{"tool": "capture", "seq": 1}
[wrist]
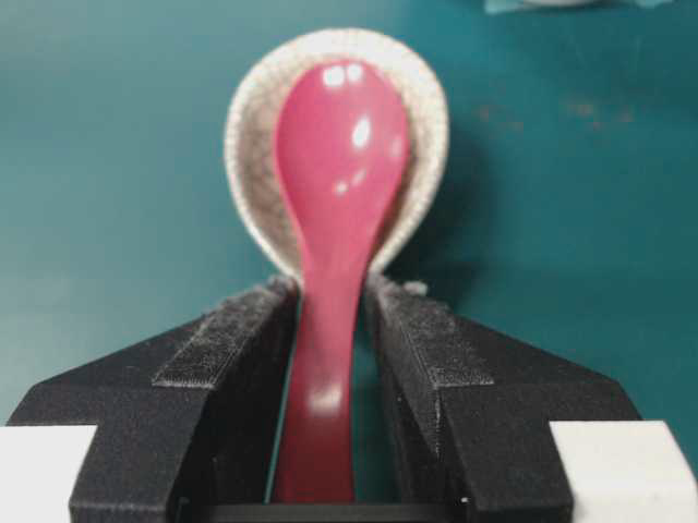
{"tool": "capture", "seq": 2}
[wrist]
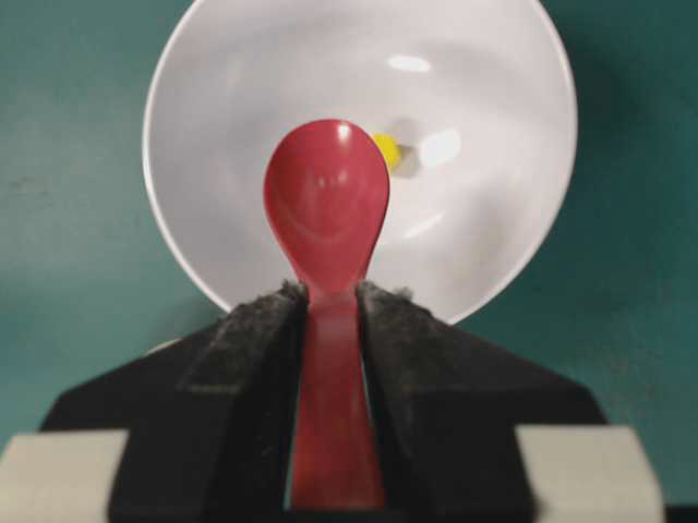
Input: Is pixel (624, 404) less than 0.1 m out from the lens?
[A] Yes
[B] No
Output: [B]
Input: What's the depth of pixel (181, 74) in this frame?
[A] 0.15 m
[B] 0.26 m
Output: [B]
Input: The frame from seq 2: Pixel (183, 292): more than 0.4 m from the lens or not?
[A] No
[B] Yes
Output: [A]
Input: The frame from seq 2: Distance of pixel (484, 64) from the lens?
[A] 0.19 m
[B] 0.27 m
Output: [B]
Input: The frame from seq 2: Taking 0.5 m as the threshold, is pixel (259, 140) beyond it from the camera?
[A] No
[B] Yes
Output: [A]
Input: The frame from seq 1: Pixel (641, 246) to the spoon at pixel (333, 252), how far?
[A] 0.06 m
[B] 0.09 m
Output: [B]
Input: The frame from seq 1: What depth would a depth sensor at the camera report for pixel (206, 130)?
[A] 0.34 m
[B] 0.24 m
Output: [B]
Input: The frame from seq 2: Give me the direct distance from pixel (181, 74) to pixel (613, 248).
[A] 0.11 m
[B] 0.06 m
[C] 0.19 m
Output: [C]
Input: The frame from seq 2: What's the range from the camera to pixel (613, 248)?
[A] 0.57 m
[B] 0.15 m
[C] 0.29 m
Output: [C]
